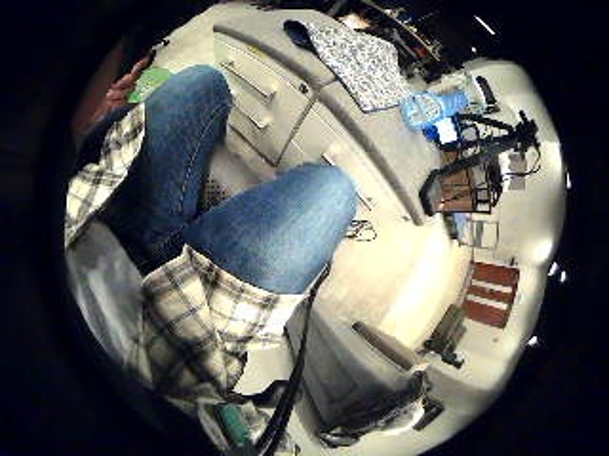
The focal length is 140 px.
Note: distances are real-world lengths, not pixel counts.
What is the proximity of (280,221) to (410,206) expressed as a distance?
11.87 inches

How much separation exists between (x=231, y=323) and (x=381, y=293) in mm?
1296

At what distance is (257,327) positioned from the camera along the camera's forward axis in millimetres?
176

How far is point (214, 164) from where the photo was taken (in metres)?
0.310

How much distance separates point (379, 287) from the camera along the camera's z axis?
1.089 meters

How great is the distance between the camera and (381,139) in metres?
0.245

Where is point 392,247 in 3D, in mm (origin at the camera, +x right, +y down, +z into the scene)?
(732, 249, 1128)

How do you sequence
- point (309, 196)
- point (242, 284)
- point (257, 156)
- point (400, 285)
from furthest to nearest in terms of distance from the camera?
point (400, 285), point (257, 156), point (309, 196), point (242, 284)

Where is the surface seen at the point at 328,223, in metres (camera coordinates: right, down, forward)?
(0.031, 0.006, 0.226)

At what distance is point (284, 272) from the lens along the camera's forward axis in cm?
19.0

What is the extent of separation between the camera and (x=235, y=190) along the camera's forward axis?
0.323 metres

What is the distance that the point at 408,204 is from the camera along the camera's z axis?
299 mm

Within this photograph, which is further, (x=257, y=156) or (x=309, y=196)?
(x=257, y=156)

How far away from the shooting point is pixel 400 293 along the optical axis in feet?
3.631

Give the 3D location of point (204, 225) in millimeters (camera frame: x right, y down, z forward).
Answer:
(-163, 9, 194)

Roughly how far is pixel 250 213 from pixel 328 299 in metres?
1.043

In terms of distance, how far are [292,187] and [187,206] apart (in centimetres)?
21.2

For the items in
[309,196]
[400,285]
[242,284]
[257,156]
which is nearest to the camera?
[242,284]

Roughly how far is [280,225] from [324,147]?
0.273 metres

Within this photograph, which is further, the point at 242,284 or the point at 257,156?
the point at 257,156

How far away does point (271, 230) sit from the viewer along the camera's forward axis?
0.194 metres

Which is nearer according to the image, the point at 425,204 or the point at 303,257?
the point at 303,257

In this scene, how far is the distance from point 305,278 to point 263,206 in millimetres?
128
